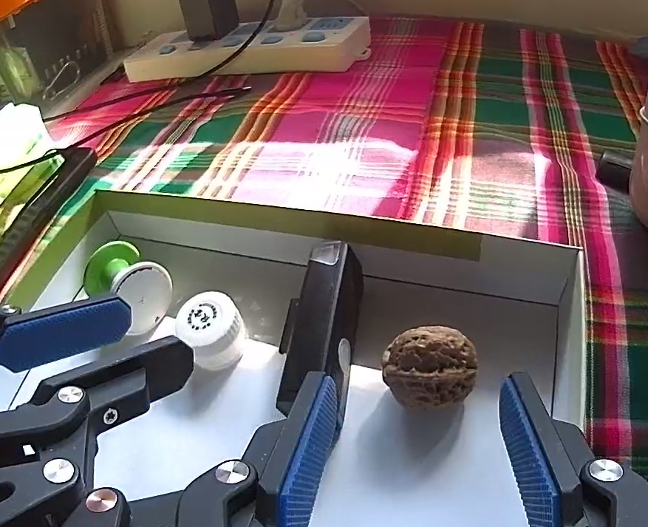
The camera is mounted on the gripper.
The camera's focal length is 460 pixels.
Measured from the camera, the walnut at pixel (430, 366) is 13.6 cm away.
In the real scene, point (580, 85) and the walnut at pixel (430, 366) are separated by 28.2 cm, point to point.
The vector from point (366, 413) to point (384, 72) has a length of 27.1 cm.
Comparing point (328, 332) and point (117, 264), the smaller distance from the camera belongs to point (328, 332).
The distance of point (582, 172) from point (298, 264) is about 16.4 cm.
